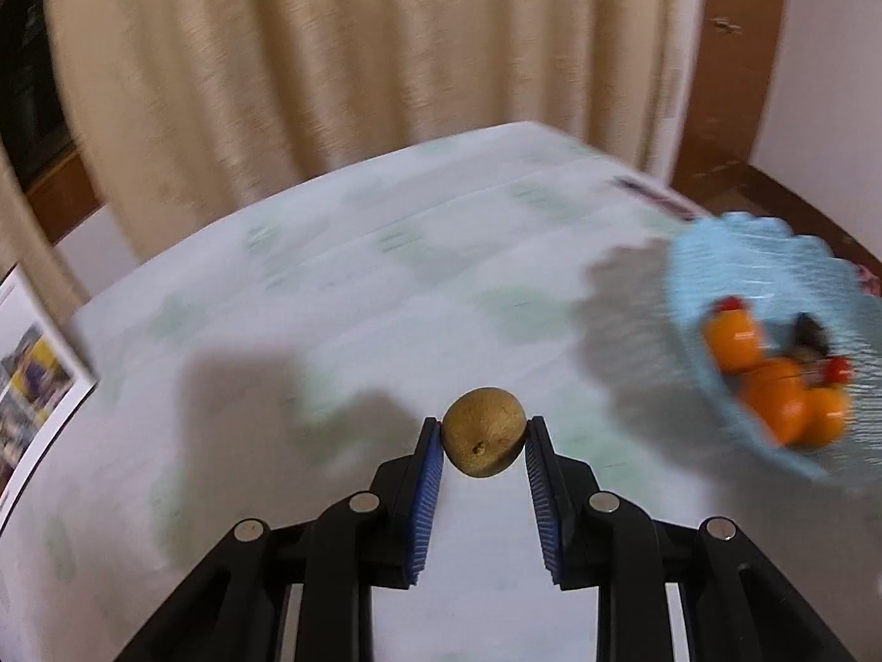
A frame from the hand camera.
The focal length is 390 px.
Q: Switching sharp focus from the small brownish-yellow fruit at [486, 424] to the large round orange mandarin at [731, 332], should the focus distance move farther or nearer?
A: Farther.
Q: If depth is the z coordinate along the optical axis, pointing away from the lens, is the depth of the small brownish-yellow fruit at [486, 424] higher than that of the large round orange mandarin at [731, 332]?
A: No.
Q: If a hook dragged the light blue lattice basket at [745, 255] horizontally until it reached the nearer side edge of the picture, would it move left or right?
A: Right.
